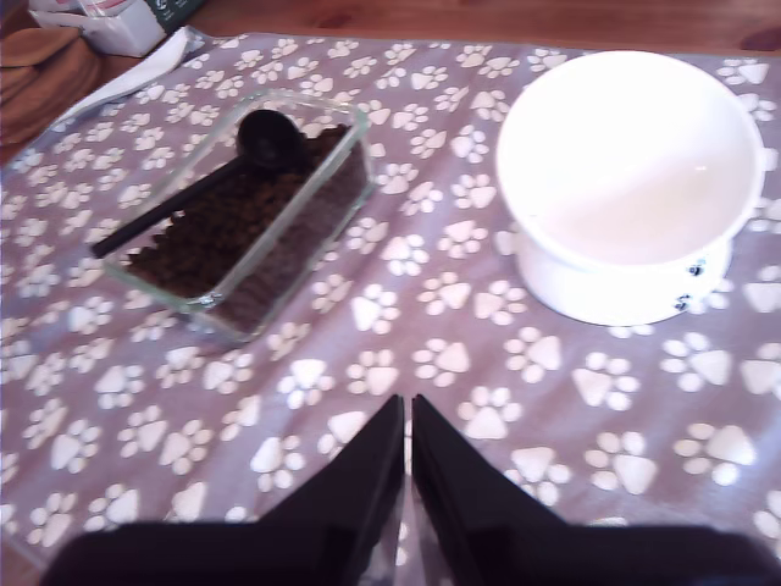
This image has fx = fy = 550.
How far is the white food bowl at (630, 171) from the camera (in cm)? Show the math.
Actual span ≈ 14.8 cm
Edges: (605, 53), (667, 316)
Span in the image = √((667 - 605)² + (316 - 53)²) = 270 px
Depth = focal length · actual span / span in the image = 550 · 14.8 / 270 = 30.1 cm
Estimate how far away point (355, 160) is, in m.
0.389
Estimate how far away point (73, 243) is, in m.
0.488
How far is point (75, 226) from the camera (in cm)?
50.4
